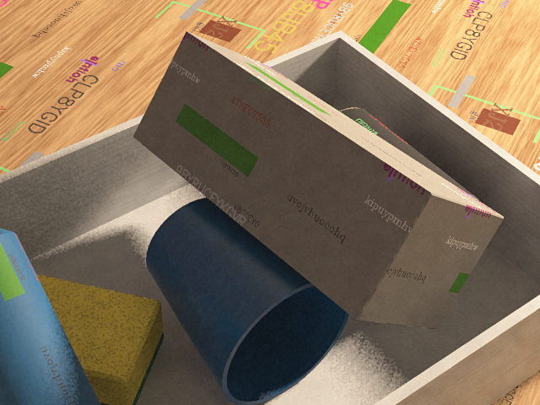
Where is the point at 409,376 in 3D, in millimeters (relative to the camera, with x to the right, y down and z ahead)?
(82, 102, 575)

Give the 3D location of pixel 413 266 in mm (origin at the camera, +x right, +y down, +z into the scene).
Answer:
(71, 32, 485)

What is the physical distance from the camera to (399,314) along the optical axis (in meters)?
0.500

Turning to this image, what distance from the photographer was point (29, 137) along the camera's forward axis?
0.724 m

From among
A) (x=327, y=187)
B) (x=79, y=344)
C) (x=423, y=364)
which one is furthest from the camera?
(x=423, y=364)

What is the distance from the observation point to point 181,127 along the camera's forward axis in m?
0.572

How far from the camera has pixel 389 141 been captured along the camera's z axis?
24.20 inches

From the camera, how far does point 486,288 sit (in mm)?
625

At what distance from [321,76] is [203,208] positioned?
0.628 ft

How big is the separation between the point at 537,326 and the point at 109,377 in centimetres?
23.5

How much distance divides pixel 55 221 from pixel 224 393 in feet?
0.587

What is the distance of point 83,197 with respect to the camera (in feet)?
2.066

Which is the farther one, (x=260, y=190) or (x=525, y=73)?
(x=525, y=73)

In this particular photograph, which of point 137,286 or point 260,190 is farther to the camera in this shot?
point 137,286

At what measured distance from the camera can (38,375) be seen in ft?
1.528

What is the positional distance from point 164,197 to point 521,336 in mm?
267

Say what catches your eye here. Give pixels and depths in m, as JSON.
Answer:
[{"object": "box", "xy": [316, 186], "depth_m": 0.504}]

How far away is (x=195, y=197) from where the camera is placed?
26.72 inches
